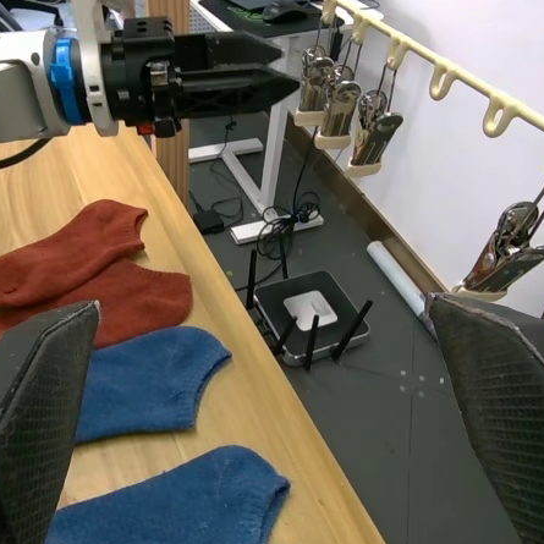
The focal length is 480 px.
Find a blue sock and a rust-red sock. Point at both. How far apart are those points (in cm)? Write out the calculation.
Blue sock: at (214, 506), depth ~ 31.7 cm
Rust-red sock: at (34, 274), depth ~ 44.2 cm
Gap across the image ~ 22.6 cm
Depth gap = 44.2 - 31.7 = 12.5 cm
Straight-line distance = sqrt(gap across the image**2 + depth gap**2) = sqrt(22.6**2 + 12.5**2) = 25.8 cm
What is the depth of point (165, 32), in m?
0.279
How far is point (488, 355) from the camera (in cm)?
8.2
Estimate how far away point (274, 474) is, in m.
0.332
